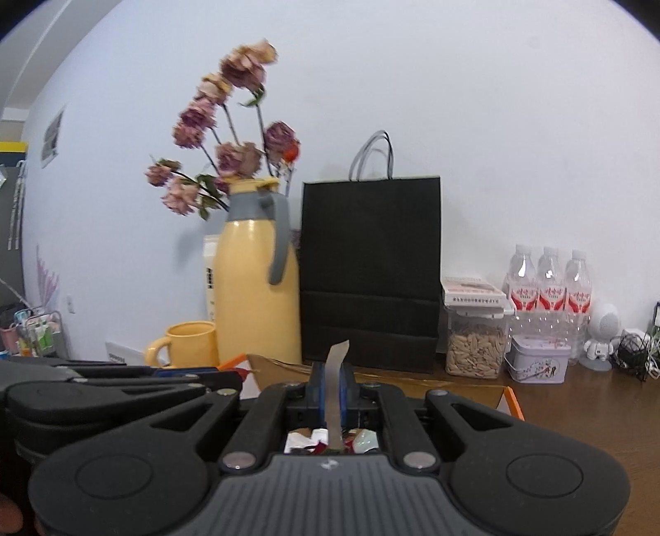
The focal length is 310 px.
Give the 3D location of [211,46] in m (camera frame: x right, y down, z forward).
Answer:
(-0.368, -0.774, 0.652)

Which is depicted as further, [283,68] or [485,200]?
[283,68]

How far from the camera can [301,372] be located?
0.37 m

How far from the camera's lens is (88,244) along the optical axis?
994 mm

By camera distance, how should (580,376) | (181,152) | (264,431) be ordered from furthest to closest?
1. (181,152)
2. (580,376)
3. (264,431)

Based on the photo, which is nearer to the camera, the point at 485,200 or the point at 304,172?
the point at 485,200

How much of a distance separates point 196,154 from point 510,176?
78.0 centimetres

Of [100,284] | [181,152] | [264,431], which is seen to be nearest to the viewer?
[264,431]

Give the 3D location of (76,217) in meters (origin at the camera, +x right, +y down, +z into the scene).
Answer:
(-1.170, -0.368, 1.014)

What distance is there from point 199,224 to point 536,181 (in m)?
0.82

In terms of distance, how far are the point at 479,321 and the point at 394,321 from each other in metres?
0.15

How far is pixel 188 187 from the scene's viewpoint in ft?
1.63

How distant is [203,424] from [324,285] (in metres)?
0.49

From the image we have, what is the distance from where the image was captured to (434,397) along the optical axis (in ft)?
0.28

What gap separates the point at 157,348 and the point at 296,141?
0.39 meters

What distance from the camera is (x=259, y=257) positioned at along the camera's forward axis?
429 mm

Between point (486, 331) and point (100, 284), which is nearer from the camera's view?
point (486, 331)

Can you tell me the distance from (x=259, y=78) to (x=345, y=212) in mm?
275

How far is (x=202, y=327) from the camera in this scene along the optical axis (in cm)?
52.8

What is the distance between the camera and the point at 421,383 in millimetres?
318

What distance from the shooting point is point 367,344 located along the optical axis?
53.2 centimetres

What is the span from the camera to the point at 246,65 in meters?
0.32

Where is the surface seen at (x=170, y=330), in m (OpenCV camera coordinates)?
(-0.283, 0.058, 0.487)
